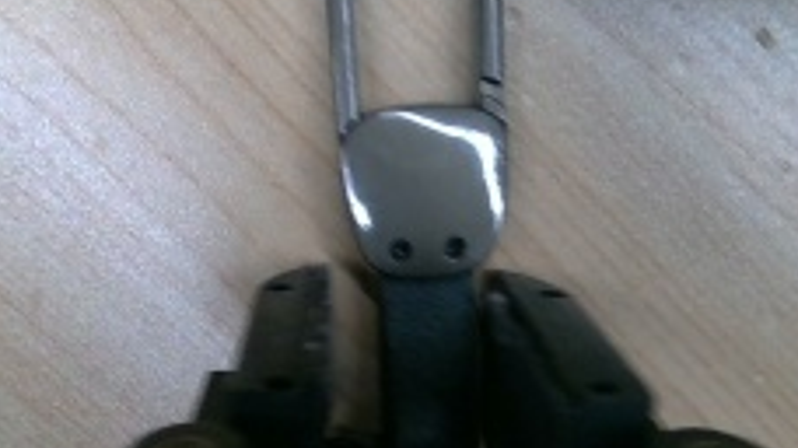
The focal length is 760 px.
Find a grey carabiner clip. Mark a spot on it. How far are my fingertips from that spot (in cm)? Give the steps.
Where the fingertips would meet: at (405, 352), depth ≈ 11.2 cm
Grey carabiner clip: at (421, 152), depth ≈ 8.3 cm
Ahead = object depth − fingertip depth = 8.3 − 11.2 = -2.9 cm
Right of the fingertips ≈ -0.1 cm
Down from the fingertips ≈ -2.3 cm
Distance = √(ahead² + right² + down²) = √((-2.9)² + (-0.1)² + (-2.3)²) = 3.7 cm
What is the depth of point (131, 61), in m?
0.100
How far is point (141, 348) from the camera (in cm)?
11.1
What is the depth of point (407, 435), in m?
0.089
